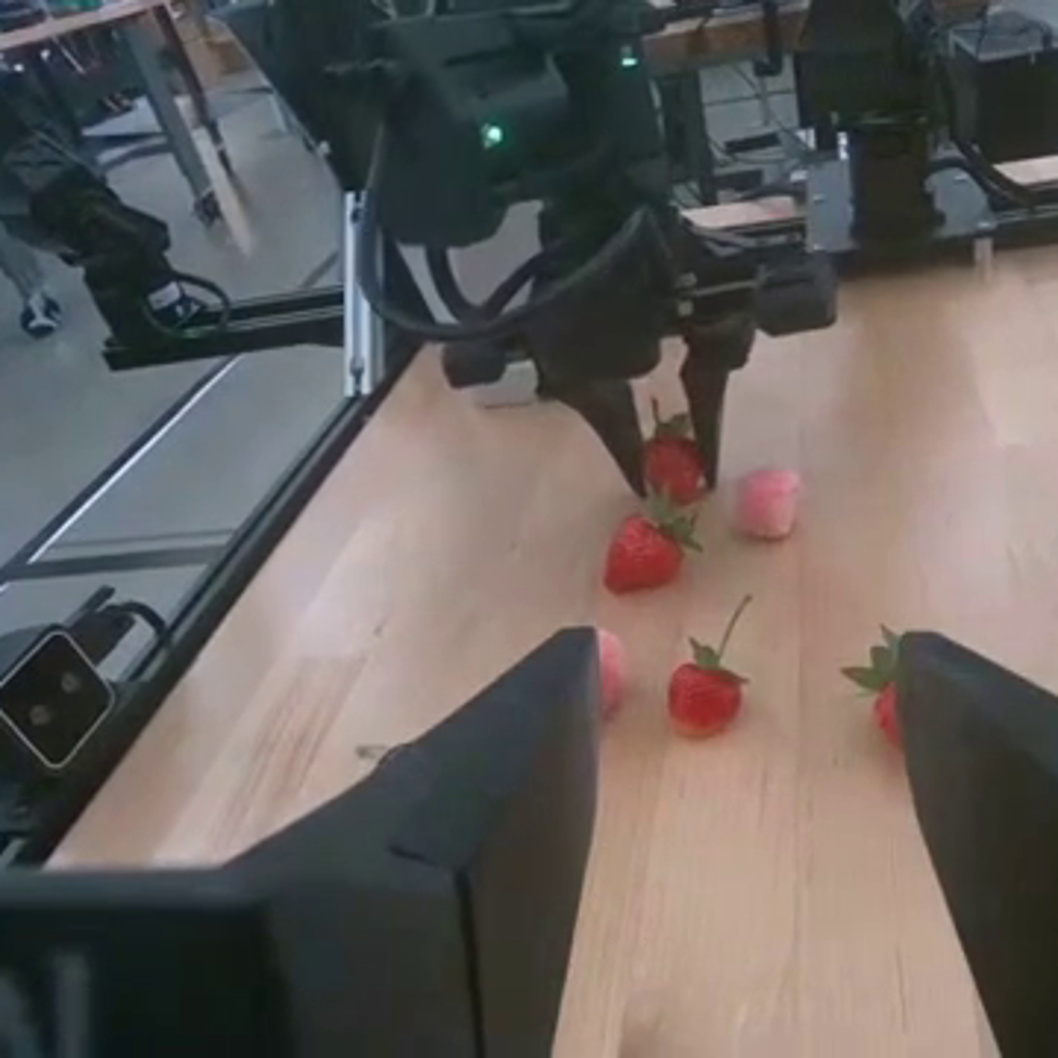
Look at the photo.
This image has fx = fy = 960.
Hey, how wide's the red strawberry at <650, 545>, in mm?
about 32 millimeters
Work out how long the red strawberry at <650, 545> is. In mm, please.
about 45 millimeters
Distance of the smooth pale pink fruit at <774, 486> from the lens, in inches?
about 16.9 inches
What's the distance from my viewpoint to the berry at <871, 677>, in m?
about 0.330 meters
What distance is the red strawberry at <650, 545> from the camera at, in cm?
about 41.4 centimeters
